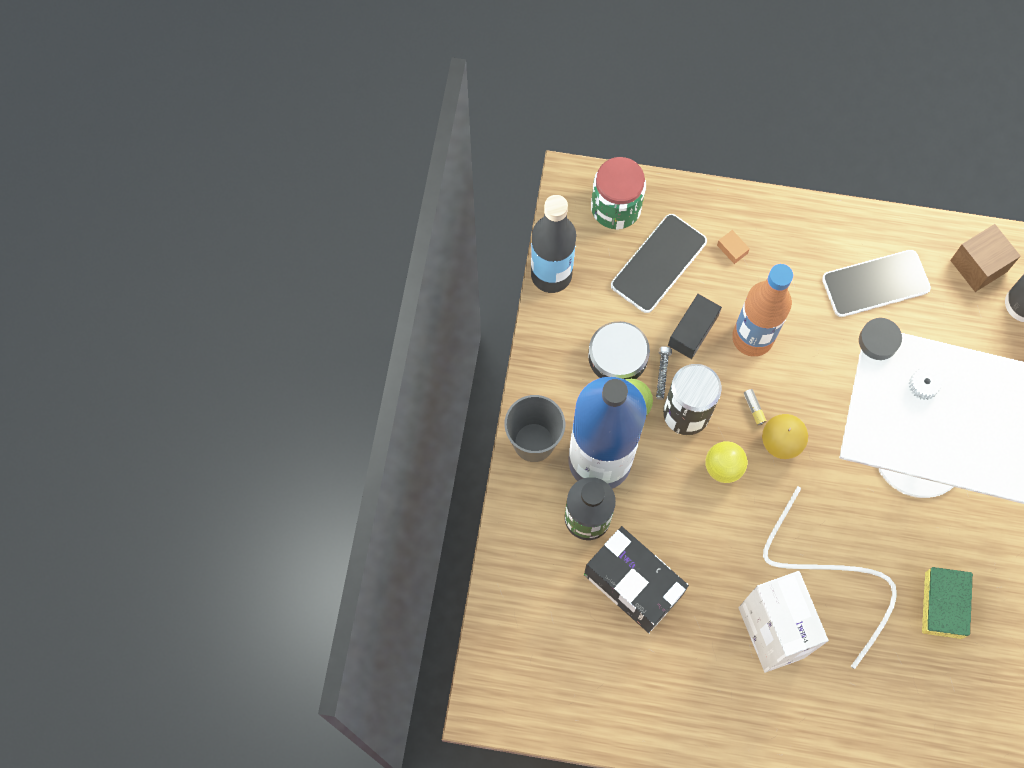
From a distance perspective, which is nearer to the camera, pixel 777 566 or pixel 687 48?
pixel 777 566

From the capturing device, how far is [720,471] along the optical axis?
199.0 cm

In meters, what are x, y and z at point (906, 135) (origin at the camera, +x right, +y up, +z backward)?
(0.850, 0.536, -3.180)

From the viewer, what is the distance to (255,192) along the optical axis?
313.7 cm

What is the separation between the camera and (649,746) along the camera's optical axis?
75.70 inches

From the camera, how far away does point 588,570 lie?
1942 millimetres

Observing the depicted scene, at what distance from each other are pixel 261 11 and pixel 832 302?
170.1cm

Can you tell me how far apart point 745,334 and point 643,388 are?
0.525 feet

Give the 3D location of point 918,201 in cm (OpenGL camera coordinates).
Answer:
(86.3, 38.7, -313.2)

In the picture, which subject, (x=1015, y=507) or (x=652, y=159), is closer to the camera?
(x=1015, y=507)

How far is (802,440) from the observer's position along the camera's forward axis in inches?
78.79

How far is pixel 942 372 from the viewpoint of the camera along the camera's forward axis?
189.2 cm

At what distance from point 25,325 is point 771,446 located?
1.718m

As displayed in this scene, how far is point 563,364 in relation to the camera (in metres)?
2.088

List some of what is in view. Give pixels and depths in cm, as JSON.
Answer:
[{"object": "block", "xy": [985, 257], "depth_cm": 207.6}]

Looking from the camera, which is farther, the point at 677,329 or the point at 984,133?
the point at 984,133

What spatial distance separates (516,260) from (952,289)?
1.156 metres

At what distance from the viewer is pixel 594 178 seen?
2.093m
